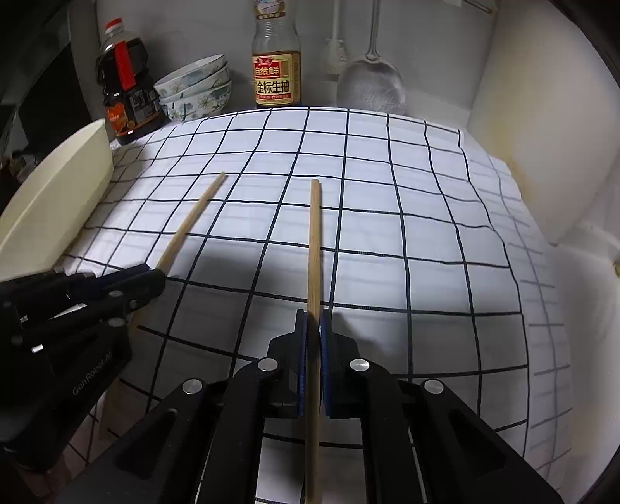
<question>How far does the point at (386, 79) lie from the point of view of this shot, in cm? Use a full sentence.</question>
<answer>The estimated depth of the point at (386, 79) from the camera is 23 cm.</answer>
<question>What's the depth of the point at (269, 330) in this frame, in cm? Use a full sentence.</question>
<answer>The point at (269, 330) lies at roughly 13 cm from the camera.</answer>
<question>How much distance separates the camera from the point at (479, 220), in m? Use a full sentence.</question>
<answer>Looking through the camera, the point at (479, 220) is about 0.17 m away.</answer>
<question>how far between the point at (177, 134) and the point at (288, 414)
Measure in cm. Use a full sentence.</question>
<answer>The point at (177, 134) and the point at (288, 414) are 34 cm apart.</answer>
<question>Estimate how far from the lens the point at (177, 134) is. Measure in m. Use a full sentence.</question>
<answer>The distance between the lens and the point at (177, 134) is 0.25 m.</answer>
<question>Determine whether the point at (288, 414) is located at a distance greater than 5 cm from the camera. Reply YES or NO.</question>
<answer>YES</answer>
